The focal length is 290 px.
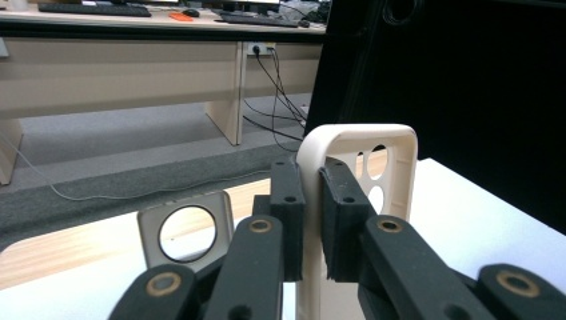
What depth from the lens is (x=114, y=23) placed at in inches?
37.76

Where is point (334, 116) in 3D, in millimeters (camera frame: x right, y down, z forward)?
(306, -248, 1666)

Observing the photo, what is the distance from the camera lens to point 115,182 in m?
1.49

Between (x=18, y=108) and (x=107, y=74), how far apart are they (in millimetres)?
396

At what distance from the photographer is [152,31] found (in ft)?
3.18

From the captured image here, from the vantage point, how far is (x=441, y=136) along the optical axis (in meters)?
1.21

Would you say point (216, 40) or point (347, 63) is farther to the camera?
point (347, 63)

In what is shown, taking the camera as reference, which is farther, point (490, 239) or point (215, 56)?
point (215, 56)

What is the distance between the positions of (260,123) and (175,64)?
35.13 inches

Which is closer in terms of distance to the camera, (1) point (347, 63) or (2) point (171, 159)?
(1) point (347, 63)

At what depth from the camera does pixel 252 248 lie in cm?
6.2

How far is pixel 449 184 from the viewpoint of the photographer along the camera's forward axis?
0.60m

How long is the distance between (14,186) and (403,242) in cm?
187.7

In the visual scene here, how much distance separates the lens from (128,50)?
1.34 metres

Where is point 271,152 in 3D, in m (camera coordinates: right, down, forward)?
(-0.064, -0.046, 1.922)

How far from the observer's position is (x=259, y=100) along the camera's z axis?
8.402 ft

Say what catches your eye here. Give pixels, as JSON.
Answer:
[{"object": "case", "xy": [393, 143]}]

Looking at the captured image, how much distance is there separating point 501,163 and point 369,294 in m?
1.24
